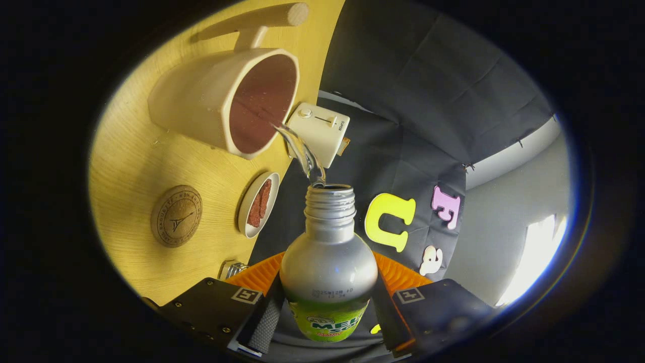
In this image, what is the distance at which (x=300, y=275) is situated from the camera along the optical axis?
0.083 metres

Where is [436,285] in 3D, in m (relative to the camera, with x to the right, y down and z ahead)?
(0.065, 0.066, 0.064)

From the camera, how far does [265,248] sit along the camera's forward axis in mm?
612

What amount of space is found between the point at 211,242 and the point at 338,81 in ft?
3.257

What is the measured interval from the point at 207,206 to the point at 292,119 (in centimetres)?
31.8

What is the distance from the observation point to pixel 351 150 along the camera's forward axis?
0.847 metres

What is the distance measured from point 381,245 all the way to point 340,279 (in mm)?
774

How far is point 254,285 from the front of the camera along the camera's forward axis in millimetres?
78

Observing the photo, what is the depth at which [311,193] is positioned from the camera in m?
0.092

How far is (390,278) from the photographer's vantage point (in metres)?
0.088

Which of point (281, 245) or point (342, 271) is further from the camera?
point (281, 245)

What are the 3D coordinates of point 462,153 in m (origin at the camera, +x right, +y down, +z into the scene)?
(1.109, -0.326, 0.988)

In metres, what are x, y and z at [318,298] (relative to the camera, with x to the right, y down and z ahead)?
(-0.005, 0.074, 0.077)

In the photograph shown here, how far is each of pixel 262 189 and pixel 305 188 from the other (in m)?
0.365

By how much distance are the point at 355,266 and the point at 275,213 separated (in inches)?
24.55

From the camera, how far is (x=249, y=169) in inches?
11.98

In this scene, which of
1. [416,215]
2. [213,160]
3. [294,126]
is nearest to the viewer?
[213,160]

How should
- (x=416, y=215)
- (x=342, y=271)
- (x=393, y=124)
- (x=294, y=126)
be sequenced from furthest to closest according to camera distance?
1. (x=393, y=124)
2. (x=416, y=215)
3. (x=294, y=126)
4. (x=342, y=271)

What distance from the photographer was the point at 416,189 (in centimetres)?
89.8

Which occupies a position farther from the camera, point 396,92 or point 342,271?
point 396,92

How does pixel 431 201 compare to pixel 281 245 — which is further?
pixel 431 201

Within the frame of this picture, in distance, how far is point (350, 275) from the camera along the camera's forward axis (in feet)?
0.266

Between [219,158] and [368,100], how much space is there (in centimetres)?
94.2
